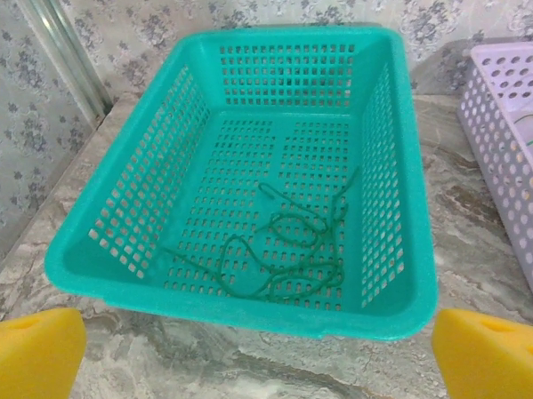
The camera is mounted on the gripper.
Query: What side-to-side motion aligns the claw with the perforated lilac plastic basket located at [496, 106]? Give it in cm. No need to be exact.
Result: right by 23 centimetres
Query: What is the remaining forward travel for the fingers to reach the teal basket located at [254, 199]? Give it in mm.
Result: 281 millimetres
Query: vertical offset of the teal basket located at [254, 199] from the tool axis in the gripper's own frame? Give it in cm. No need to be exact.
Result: down by 10 centimetres
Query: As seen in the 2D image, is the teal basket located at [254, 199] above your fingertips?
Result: yes
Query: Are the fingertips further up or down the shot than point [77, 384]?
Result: up
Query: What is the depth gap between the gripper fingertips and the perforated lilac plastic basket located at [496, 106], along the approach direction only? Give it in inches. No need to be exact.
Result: 11 inches
